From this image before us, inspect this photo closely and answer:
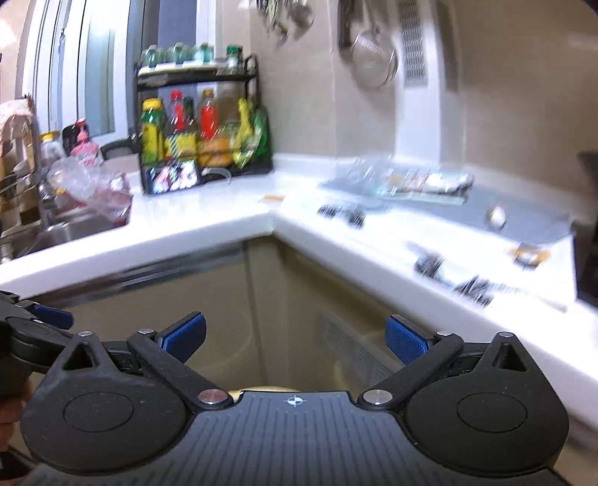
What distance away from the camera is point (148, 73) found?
60.6cm

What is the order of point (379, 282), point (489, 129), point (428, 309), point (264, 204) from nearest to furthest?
point (428, 309), point (379, 282), point (264, 204), point (489, 129)

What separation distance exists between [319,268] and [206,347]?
26.8 centimetres

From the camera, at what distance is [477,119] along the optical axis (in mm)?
604

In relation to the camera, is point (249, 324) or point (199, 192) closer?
point (249, 324)

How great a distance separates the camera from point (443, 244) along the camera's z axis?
10.61 inches

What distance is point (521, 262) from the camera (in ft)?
0.738

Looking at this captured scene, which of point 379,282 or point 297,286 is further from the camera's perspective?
point 297,286

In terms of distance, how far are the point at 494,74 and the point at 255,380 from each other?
39.19 inches

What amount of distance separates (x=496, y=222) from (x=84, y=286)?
62.7 centimetres

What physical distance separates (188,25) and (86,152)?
2.072ft

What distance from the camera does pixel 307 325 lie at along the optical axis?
1.612 feet

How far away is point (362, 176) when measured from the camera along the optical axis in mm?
615

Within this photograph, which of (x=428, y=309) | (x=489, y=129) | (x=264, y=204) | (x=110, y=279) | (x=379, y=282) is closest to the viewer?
(x=428, y=309)

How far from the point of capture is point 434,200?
48.0cm

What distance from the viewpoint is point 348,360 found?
39.5 centimetres

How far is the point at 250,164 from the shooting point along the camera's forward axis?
84.0 centimetres

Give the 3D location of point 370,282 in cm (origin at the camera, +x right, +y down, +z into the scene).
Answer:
(7.7, 3.5, 28.4)

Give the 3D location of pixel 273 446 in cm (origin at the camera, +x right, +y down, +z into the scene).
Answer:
(-0.4, 3.6, 4.1)

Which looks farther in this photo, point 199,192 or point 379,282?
point 199,192

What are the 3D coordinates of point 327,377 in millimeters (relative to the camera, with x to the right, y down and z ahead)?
(56, 232, 468)

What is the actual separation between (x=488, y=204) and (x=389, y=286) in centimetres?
35.8

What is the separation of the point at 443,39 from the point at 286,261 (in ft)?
2.327
